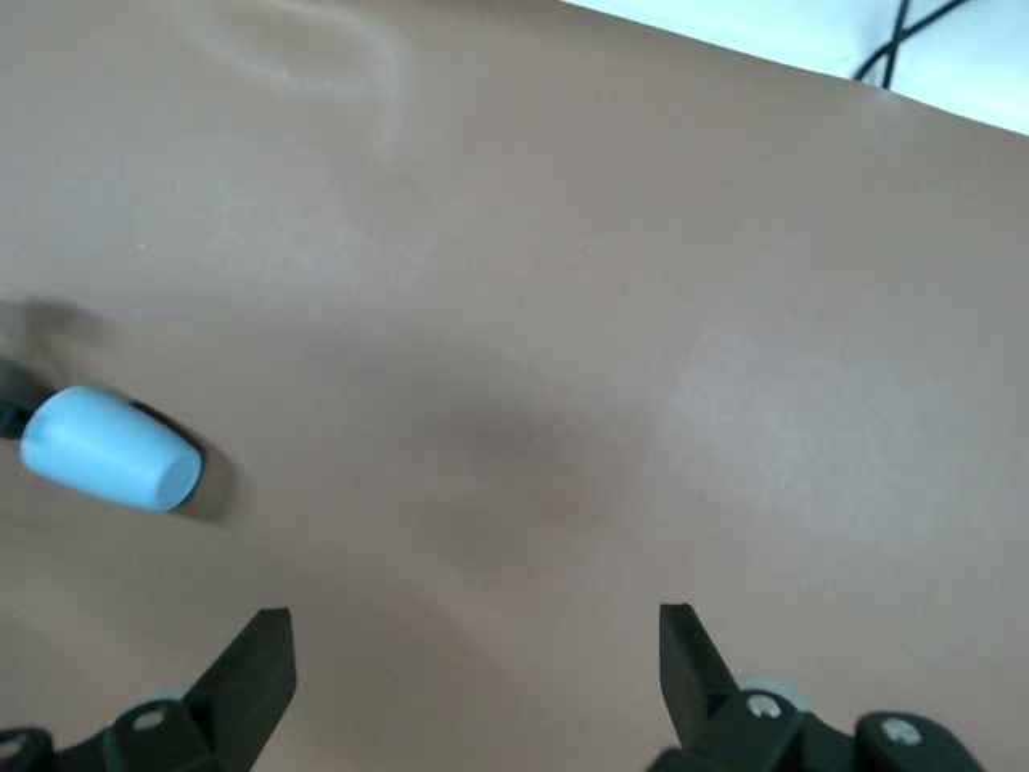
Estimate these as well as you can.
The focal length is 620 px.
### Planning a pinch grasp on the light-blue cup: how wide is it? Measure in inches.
about 2.9 inches

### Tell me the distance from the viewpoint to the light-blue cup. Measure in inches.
about 18.3 inches

